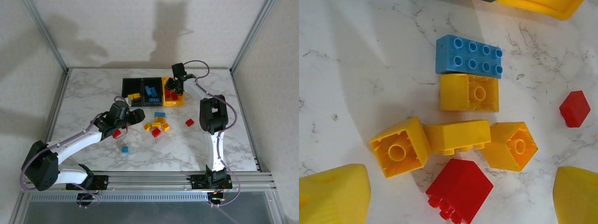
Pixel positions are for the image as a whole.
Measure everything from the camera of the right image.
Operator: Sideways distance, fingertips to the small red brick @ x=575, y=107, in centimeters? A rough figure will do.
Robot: Right 14cm
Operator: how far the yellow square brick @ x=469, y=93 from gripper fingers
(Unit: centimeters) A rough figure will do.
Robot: Roughly 17cm
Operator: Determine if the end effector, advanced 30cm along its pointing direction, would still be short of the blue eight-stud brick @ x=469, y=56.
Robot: No
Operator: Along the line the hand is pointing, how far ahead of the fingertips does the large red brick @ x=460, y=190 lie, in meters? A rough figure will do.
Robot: Roughly 0.09m
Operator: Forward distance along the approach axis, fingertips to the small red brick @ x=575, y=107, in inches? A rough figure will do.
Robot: Roughly 9in
